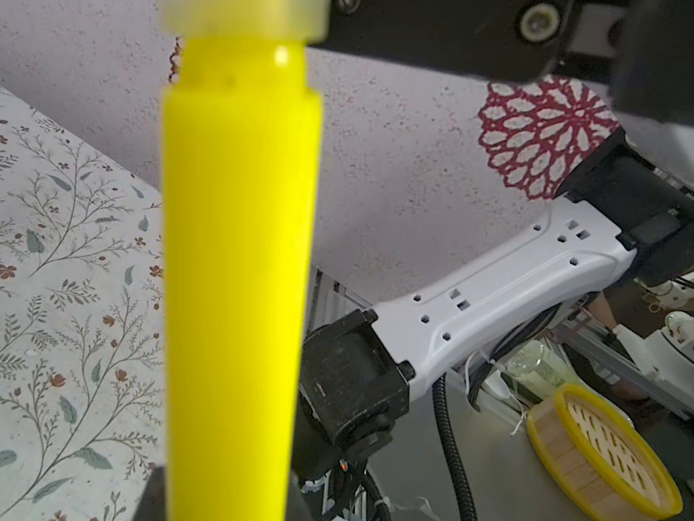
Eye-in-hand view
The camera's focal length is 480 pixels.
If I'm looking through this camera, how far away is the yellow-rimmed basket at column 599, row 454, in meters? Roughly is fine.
The camera is 0.69 meters from the yellow-rimmed basket at column 599, row 454.
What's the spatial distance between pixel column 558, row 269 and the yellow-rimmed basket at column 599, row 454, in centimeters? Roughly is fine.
That's roughly 37 centimeters.
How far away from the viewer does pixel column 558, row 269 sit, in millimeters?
Close to 411 millimeters.
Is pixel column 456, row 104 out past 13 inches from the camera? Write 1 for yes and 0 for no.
1
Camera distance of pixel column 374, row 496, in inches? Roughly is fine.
Maybe 20 inches.
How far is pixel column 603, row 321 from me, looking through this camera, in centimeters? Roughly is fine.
The depth is 119 centimeters.
